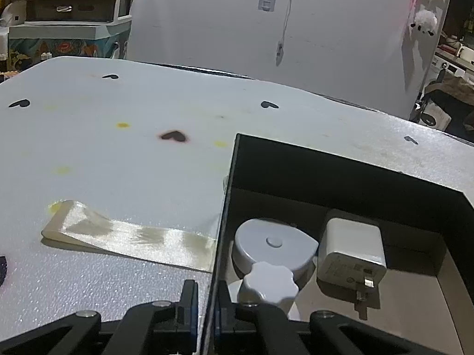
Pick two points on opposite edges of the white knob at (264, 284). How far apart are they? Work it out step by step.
Physical size ≈ 3.0 cm
Opposite edges: (242, 280), (298, 292)
Size in the image = √((298 − 242)² + (292 − 280)²) = 57 px
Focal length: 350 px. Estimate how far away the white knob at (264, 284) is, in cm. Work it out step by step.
Distance = focal length × physical size ÷ size in the image = 350 × 3.0 ÷ 57 = 18.4 cm
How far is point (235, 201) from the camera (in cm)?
25.5
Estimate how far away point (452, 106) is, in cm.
104.9
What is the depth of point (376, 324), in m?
0.20
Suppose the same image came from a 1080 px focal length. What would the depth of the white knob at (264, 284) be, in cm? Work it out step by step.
Distance = focal length × physical size ÷ size in the image = 1080 × 3.0 ÷ 57 = 56.8 cm
